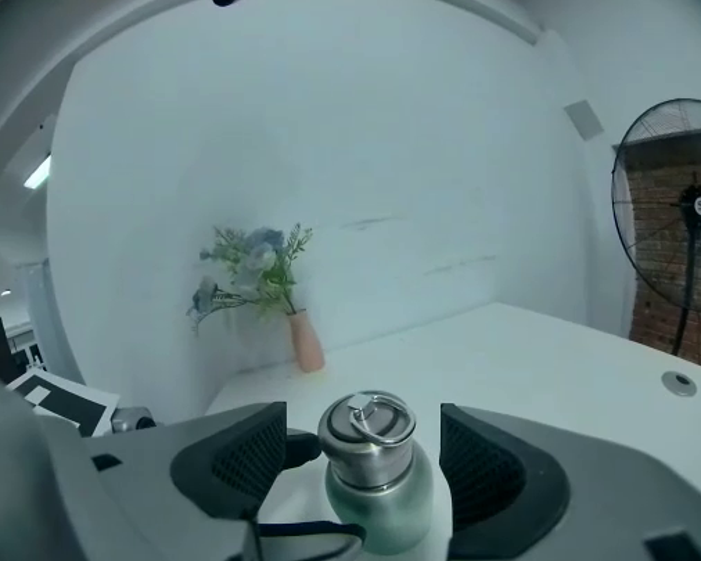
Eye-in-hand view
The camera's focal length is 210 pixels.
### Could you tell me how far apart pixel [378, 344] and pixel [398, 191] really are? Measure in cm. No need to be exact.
~38 cm

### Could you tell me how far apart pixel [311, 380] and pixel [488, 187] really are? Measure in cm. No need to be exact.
~72 cm

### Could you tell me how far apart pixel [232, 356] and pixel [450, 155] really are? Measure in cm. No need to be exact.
~79 cm

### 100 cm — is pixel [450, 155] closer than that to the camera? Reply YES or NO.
YES

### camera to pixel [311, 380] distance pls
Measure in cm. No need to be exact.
~39 cm

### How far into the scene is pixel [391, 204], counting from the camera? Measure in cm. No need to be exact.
~50 cm

